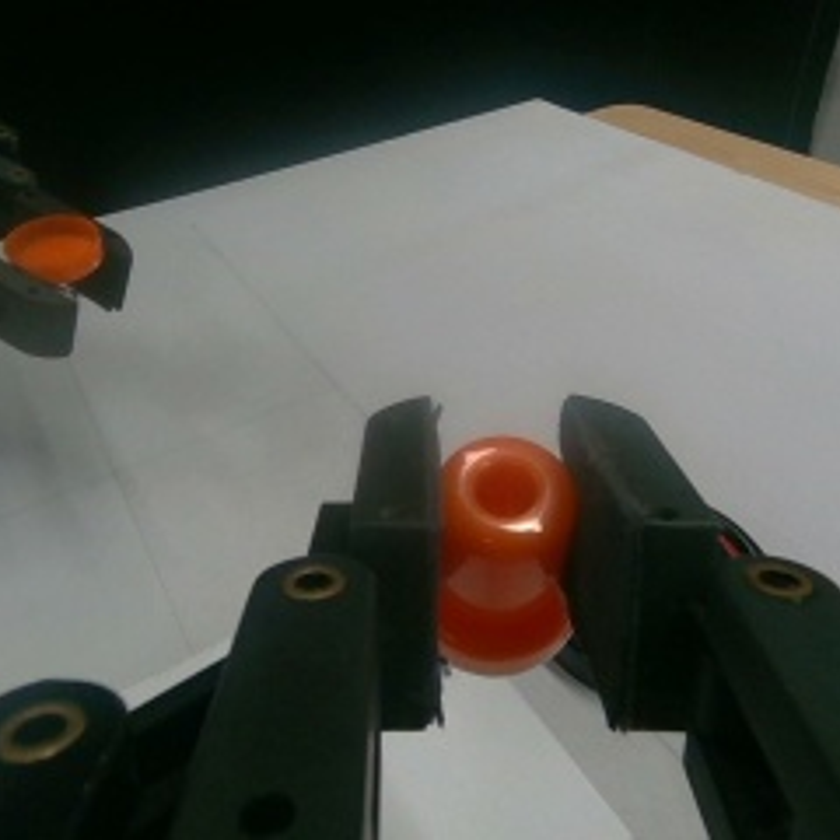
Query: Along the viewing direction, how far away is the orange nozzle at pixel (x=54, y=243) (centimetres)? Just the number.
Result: 22.0
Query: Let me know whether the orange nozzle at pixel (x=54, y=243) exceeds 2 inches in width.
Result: no
